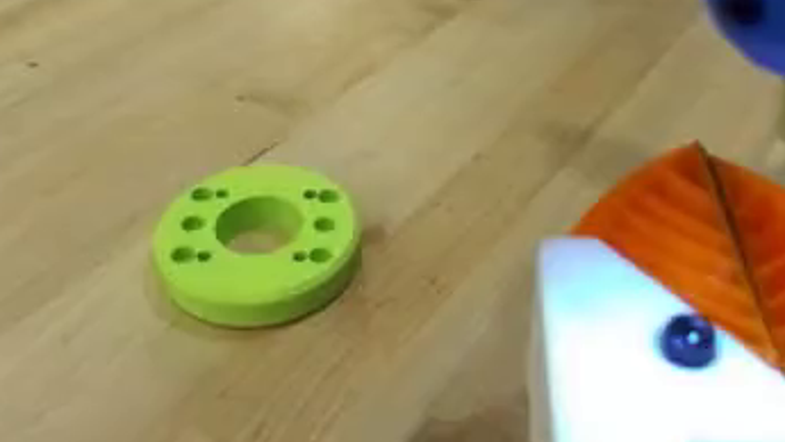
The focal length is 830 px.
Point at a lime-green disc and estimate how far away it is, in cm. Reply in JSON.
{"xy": [258, 233], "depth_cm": 39.3}
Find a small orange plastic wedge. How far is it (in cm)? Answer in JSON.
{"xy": [783, 274], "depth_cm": 13.8}
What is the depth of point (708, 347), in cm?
11.5
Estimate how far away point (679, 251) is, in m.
0.145
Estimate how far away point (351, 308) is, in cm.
36.4
